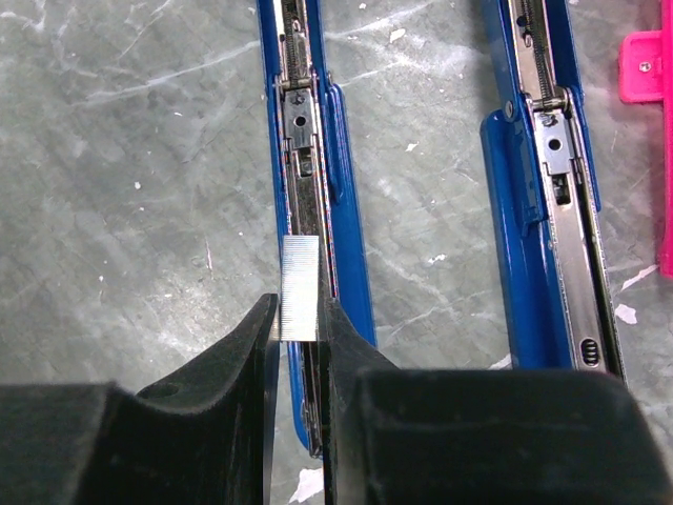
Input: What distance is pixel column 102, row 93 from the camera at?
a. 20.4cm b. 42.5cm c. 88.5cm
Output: a
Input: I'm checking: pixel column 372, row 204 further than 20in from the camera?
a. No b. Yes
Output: a
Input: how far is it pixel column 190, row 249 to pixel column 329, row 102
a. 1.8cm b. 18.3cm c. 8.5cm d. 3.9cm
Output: c
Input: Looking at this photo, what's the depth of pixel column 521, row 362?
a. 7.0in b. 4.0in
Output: a
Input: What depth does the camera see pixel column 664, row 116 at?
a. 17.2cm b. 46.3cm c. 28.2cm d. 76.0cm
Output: a
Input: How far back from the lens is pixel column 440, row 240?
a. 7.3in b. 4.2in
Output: a
